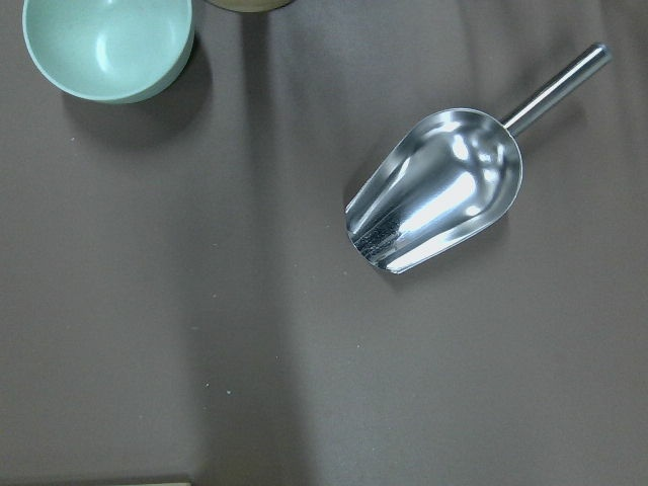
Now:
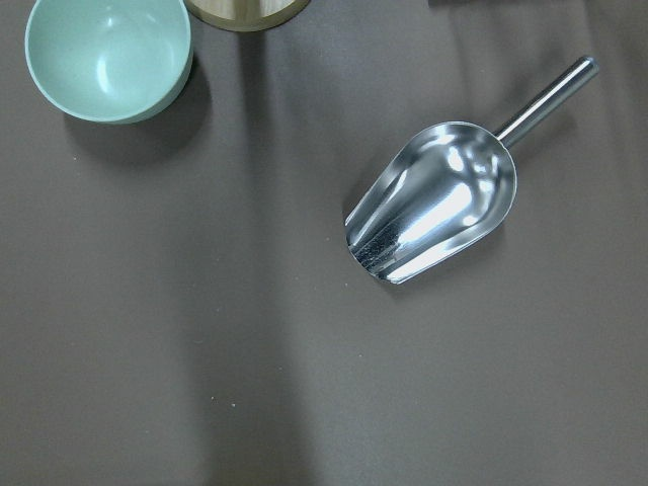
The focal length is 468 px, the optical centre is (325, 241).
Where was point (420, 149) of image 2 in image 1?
[424, 136]
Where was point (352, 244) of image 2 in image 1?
[352, 232]
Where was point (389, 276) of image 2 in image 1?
[389, 266]
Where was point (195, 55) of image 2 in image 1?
[197, 35]
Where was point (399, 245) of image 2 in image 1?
[400, 234]
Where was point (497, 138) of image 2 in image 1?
[504, 126]
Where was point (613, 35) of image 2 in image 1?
[626, 24]
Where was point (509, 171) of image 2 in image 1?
[515, 161]
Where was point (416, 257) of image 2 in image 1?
[417, 247]
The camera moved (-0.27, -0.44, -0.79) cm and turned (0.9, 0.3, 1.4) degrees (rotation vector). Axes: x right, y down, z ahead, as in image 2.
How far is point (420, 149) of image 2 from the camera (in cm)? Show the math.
Same point in image 1: (424, 136)
Lens distortion: small
Corrected for the turn = (424, 136) rotated by (-0.9, -0.3, -1.4) degrees = (419, 141)
Disparity in y = 141 - 149 = -8 px, too small to triangulate
Depth ≈ 38.4 cm
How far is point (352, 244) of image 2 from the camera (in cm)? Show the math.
Same point in image 1: (352, 232)
Lens distortion: small
Corrected for the turn = (352, 232) rotated by (-0.9, -0.3, -1.4) degrees = (349, 239)
Disparity in y = 239 - 244 = -5 px, too small to triangulate
Depth ≈ 40.7 cm
